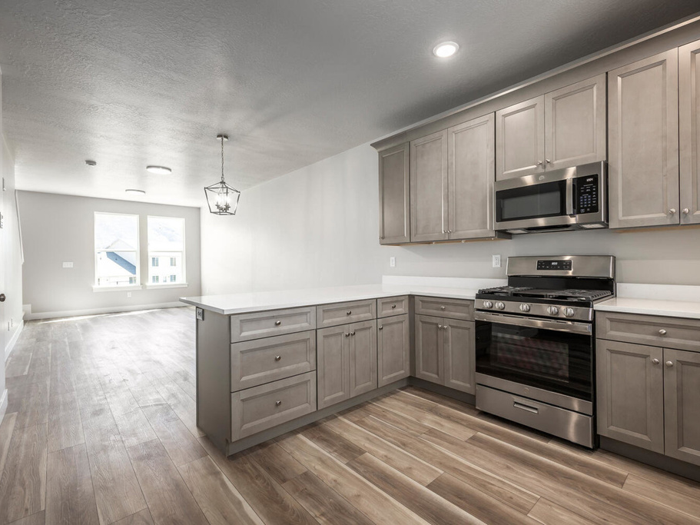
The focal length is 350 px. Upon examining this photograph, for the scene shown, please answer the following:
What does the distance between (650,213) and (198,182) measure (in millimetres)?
6505

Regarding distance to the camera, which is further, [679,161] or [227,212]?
[227,212]

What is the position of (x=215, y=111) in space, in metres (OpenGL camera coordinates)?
(-1.30, 1.47, -3.48)

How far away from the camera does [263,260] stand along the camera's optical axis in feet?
21.2

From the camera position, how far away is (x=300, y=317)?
2473 millimetres

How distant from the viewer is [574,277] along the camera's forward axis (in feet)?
8.49

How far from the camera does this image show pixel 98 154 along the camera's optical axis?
489 cm

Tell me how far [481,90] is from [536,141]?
0.83 m

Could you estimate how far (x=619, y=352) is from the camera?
6.64ft

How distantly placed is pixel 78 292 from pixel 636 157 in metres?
9.65

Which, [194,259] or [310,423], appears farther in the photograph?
[194,259]

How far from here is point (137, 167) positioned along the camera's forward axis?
5.50 metres

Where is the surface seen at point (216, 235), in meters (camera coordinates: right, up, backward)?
(-3.15, 0.64, -8.47)

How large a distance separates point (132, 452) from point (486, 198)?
305 cm

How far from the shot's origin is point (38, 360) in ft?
14.4

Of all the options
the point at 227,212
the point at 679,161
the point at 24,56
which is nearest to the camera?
the point at 679,161

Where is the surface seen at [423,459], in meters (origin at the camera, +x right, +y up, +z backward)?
(0.44, -1.17, -2.09)

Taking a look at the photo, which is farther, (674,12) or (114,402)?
(114,402)

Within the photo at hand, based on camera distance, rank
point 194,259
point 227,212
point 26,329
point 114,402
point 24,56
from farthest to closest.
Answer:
point 194,259, point 26,329, point 227,212, point 114,402, point 24,56

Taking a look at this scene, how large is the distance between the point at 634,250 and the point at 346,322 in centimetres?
208

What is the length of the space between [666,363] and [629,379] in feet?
0.69

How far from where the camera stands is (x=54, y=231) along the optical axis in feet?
24.8

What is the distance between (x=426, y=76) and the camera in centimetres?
281
